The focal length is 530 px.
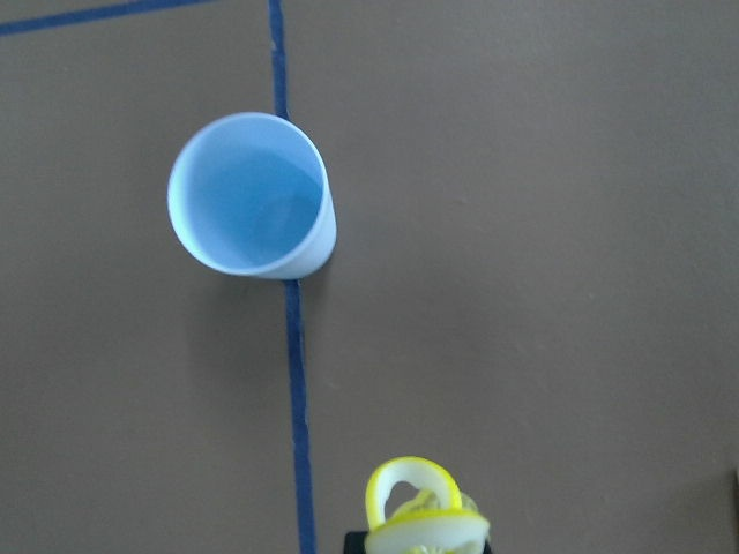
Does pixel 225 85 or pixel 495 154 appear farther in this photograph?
pixel 225 85

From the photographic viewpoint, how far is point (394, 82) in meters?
0.344

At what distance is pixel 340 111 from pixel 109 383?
0.226 meters

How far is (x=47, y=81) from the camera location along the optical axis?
37.3 centimetres

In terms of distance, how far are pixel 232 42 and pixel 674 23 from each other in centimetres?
28.3

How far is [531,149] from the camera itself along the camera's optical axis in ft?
1.074

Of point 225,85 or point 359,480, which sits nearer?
point 359,480

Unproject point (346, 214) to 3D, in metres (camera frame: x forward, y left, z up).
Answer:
(0.334, 0.015, 0.038)

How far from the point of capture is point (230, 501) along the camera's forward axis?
1.029 feet

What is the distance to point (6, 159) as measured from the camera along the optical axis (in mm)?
368

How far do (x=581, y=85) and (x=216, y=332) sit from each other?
273 mm

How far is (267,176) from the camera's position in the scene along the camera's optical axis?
0.312 meters

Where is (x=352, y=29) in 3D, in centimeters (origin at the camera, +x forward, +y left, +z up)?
(35.3, 1.2, 16.2)

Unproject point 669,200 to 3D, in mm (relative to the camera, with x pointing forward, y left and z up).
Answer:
(314, -175, 44)

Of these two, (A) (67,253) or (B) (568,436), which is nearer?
(B) (568,436)

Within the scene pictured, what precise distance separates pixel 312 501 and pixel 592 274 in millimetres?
210

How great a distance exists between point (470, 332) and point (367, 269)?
7.2 centimetres

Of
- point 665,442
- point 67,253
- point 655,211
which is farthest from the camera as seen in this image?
point 67,253

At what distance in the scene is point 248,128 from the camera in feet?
0.889

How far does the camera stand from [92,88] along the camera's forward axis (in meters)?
0.368

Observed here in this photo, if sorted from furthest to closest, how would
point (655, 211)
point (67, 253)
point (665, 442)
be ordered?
1. point (67, 253)
2. point (655, 211)
3. point (665, 442)

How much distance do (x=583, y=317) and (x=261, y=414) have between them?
0.198 meters

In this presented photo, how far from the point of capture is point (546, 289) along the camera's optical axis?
12.35 inches
